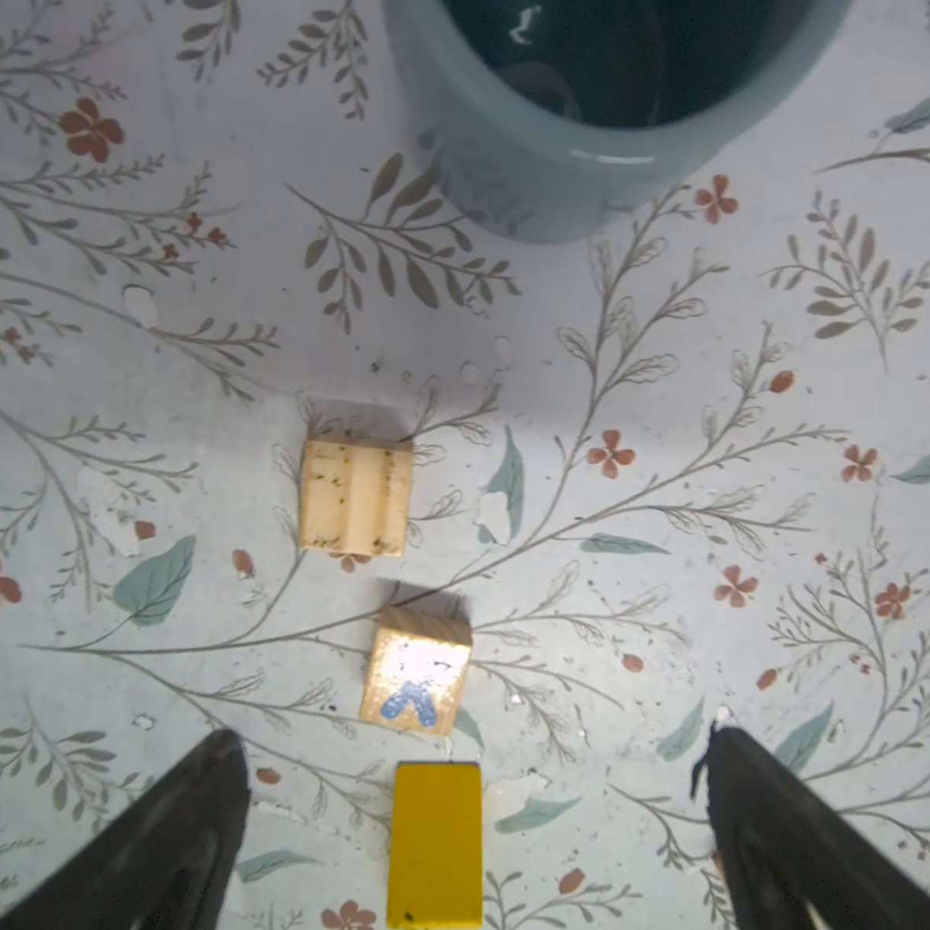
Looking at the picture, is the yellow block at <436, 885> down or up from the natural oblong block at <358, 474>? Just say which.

down

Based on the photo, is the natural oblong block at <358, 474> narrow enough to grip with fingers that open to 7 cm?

yes

